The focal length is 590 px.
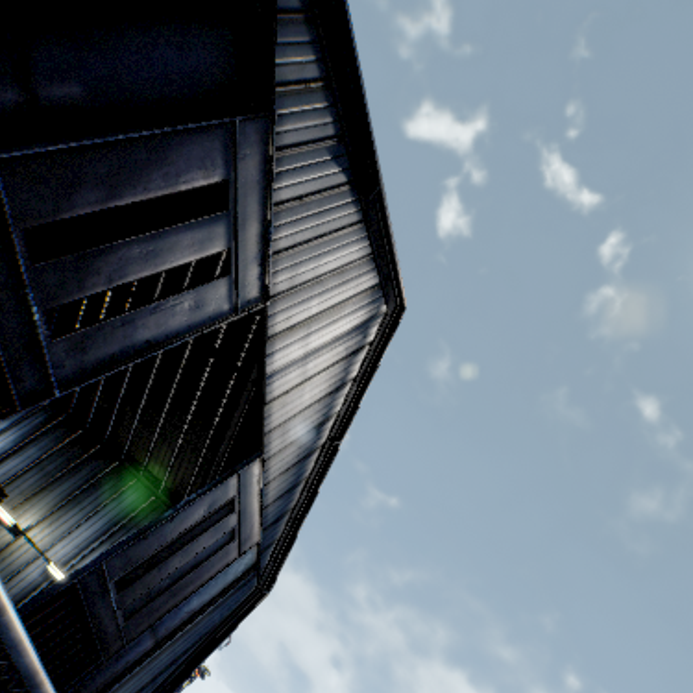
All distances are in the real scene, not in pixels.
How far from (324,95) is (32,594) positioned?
22490 millimetres

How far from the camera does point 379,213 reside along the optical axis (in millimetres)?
17481

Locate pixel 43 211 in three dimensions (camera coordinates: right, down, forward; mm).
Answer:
(-4843, -2101, 10189)

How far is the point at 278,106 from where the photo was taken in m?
13.0

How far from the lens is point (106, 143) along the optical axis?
1046cm

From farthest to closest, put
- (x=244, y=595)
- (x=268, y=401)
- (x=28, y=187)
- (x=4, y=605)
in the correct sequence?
1. (x=244, y=595)
2. (x=268, y=401)
3. (x=28, y=187)
4. (x=4, y=605)

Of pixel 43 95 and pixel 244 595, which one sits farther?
pixel 244 595

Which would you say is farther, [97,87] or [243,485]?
[243,485]

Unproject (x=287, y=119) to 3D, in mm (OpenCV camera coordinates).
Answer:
(-1246, -4815, 13375)

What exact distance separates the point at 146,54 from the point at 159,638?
57.1 ft

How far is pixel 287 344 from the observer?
1729 centimetres

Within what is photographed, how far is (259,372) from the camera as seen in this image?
17034 mm

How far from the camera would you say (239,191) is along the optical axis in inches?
515

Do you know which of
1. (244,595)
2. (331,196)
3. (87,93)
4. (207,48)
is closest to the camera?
(87,93)

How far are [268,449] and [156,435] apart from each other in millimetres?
10374

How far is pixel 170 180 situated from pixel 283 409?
28.9ft

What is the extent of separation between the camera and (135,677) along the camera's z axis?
64.7ft

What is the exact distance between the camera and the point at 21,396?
11.4 m

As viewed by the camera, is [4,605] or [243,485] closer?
[4,605]

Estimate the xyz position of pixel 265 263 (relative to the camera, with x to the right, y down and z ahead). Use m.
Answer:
(-1.94, -1.93, 14.73)

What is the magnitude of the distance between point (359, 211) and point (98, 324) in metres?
7.87

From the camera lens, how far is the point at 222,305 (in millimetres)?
14303

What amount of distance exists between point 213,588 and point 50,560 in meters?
8.79
